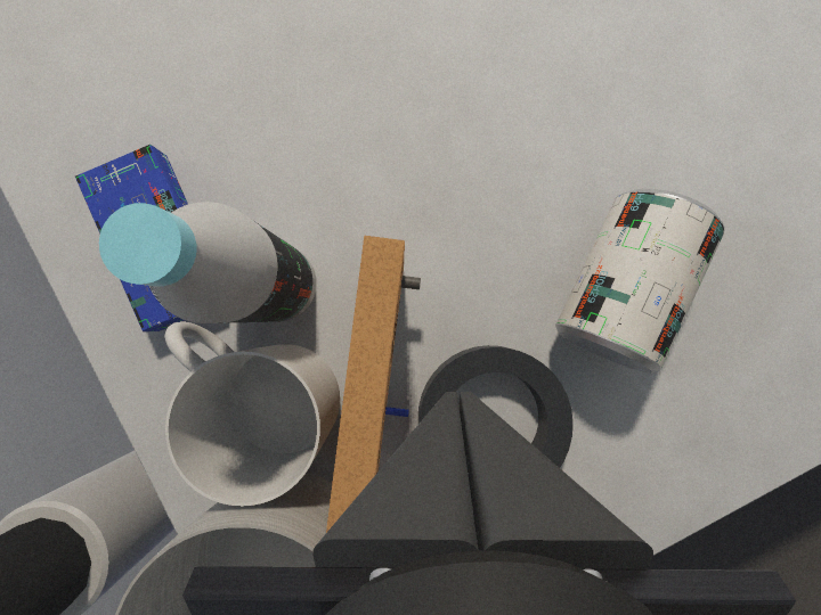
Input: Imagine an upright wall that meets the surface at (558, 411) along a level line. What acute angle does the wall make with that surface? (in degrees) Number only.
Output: 90
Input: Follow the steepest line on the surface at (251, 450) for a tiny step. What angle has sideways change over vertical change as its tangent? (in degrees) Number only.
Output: 2
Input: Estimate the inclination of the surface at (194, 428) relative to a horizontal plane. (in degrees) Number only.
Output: 90
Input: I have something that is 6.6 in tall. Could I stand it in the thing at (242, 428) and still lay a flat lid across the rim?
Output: no
